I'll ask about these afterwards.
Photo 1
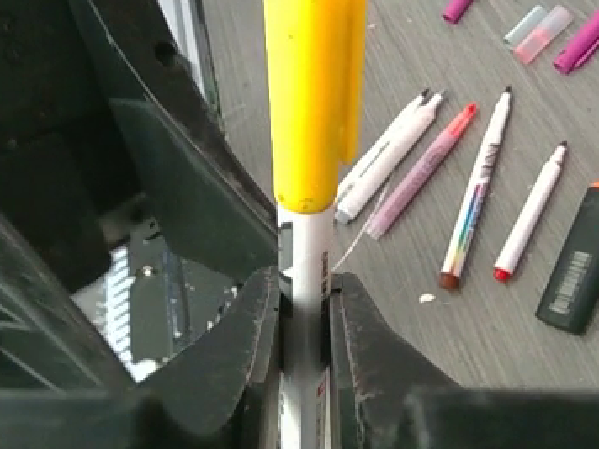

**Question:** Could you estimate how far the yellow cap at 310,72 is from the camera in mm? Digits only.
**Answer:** 96

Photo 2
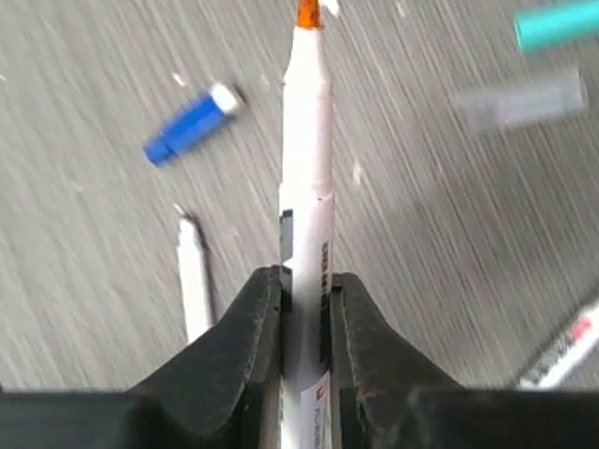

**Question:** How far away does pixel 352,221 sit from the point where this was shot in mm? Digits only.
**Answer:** 244

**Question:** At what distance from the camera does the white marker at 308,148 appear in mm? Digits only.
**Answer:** 113

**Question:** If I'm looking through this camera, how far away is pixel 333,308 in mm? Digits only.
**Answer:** 118

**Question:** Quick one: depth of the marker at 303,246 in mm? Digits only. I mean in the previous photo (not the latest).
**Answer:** 117

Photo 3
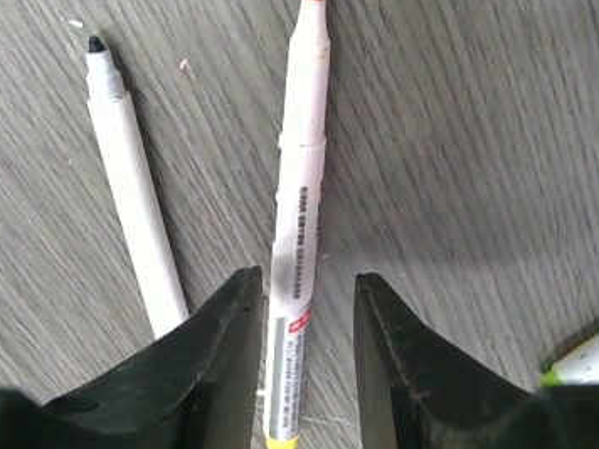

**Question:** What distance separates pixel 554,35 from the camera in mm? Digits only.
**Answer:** 125

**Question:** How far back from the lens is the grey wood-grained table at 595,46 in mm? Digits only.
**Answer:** 125

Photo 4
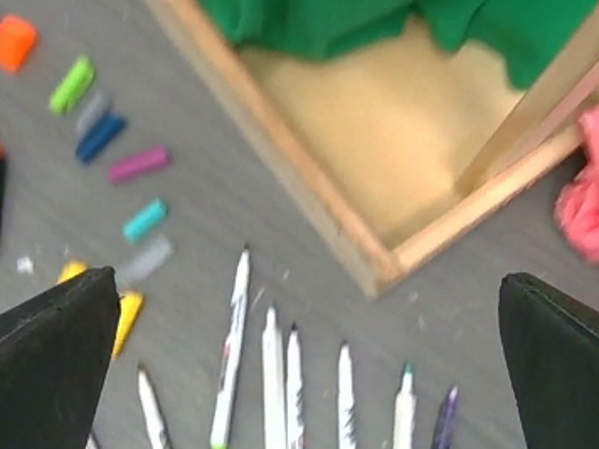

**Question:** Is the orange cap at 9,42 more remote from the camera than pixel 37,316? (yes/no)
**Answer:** yes

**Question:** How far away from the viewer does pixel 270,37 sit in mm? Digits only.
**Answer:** 431

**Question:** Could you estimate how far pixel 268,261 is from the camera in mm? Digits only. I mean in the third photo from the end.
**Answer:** 253

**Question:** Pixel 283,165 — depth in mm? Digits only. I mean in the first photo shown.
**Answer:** 108

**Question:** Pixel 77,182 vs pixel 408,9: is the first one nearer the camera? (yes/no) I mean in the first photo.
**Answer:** yes

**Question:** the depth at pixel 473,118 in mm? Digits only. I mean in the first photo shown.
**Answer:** 413

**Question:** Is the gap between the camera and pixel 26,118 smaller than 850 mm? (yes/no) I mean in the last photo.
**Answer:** yes

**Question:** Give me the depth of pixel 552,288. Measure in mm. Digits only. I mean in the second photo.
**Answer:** 231

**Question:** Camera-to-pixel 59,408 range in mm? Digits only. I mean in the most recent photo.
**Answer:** 119

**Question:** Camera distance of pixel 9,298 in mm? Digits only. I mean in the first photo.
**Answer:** 147

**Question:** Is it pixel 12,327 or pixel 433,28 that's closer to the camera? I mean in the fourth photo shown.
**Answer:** pixel 12,327

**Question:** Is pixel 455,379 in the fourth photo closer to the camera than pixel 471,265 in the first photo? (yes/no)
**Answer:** no

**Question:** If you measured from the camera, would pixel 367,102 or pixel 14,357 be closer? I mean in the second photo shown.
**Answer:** pixel 367,102

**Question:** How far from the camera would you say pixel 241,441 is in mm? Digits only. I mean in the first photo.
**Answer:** 62

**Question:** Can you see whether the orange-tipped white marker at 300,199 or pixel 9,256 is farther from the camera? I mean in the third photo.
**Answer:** pixel 9,256

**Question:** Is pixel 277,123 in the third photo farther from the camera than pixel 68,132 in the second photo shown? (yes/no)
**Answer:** no

